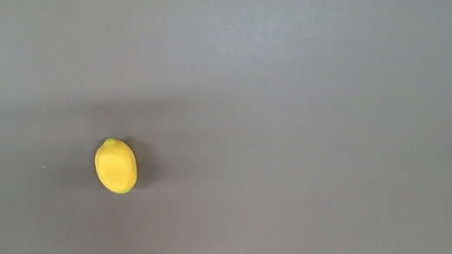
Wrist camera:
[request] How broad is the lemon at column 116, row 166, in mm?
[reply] approximately 65 mm
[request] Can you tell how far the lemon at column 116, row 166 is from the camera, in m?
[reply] approximately 0.51 m
